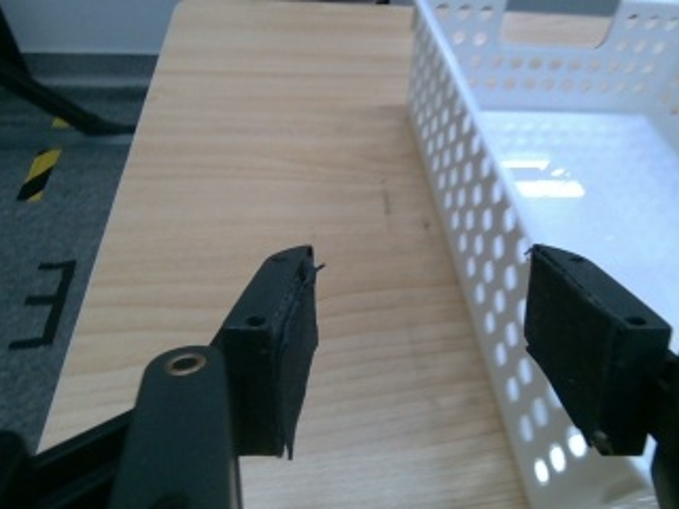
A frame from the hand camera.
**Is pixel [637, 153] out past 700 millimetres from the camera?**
Nope

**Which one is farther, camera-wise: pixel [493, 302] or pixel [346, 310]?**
The farther one is pixel [346, 310].

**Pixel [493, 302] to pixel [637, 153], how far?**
They're about 216 millimetres apart.

